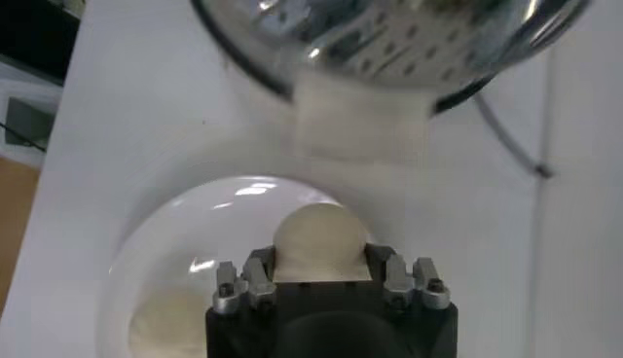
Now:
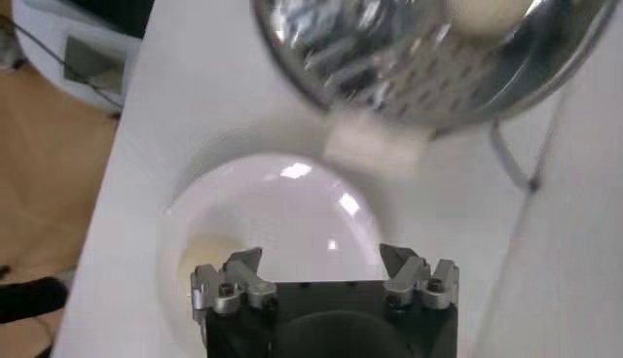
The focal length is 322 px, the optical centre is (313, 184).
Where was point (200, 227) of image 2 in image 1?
[155, 279]
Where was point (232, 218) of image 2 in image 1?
[196, 262]
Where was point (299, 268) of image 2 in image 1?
hidden
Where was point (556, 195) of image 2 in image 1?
[568, 181]
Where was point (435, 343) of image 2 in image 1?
on the gripper
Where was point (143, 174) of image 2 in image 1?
[78, 222]
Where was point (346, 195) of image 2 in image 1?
hidden
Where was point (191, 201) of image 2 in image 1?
[140, 247]
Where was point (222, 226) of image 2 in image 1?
[184, 274]
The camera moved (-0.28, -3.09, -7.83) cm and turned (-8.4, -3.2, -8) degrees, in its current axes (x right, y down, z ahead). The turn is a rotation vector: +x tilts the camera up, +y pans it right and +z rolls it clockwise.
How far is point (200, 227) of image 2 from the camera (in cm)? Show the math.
In image 1: (155, 279)
Lens distortion: small
Without the rotation = (155, 279) rotated by (8.4, 3.2, 8) degrees = (173, 208)
Parallax in x = 173 - 200 = -27 px
Pixels from centre = 173 - 313 = -140 px
Depth = (focal length * move right - pixels from centre * move ahead) / parallax = (322 * (-0.28) - (-140) * (-7.83)) / (-27) = (-90.16 - 1096.2) / (-27) = -1186.36 / (-27) = 43.9 cm
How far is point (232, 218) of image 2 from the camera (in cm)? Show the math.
In image 1: (196, 262)
Lens distortion: small
Without the rotation = (196, 262) rotated by (8.4, 3.2, 8) degrees = (212, 198)
Parallax in x = 212 - 232 = -20 px
Pixels from centre = 212 - 313 = -101 px
Depth = (focal length * move right - pixels from centre * move ahead) / parallax = (322 * (-0.28) - (-101) * (-7.83)) / (-20) = (-90.16 - 790.83) / (-20) = -880.99 / (-20) = 44.0 cm
